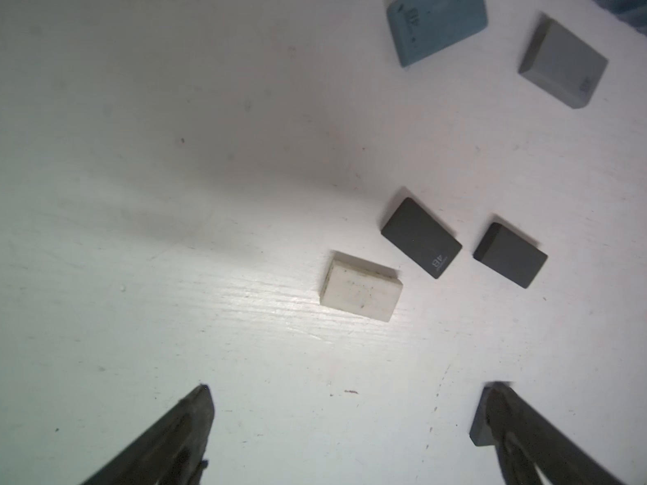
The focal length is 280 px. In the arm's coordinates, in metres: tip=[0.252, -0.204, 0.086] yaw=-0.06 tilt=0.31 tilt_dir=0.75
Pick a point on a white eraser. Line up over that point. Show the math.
White eraser: at (362, 292)
Where the gripper would land: (326, 306)
Error right in the image ≈ 0.021 m
Error up in the image ≈ 0.007 m
Image right, in the arm's axes = (cos(yaw), sin(yaw)) = (cos(-0.06), sin(-0.06)) = (0.998, -0.060)
Image up, in the arm's axes = (-sin(yaw), cos(yaw)) = (0.060, 0.998)
Move = error right × image right + error up × image up = 0.021 × (0.998, -0.060) + 0.007 × (0.060, 0.998) = (0.021, 0.006) m
Target = tip + move = (0.252, -0.204) + (0.021, 0.006) = (0.273, -0.198) m
Distance to move = √(0.021² + 0.006²) = 0.022 m
Lined up before moving (within 0.02 m)? 0.022 ≥ 0.02, so no
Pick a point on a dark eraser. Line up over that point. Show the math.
Dark eraser: at (414, 232)
Where the gripper would land: (326, 306)
Error right in the image ≈ 0.051 m
Error up in the image ≈ 0.039 m
Image right, in the arm's axes = (cos(yaw), sin(yaw)) = (cos(-0.06), sin(-0.06)) = (0.998, -0.060)
Image up, in the arm's axes = (-sin(yaw), cos(yaw)) = (0.060, 0.998)
Move = error right × image right + error up × image up = 0.051 × (0.998, -0.060) + 0.039 × (0.060, 0.998) = (0.053, 0.036) m
Target = tip + move = (0.252, -0.204) + (0.053, 0.036) = (0.305, -0.168) m
Distance to move = √(0.053² + 0.036²) = 0.064 m
Lined up before moving (within 0.02 m)? 0.064 ≥ 0.02, so no
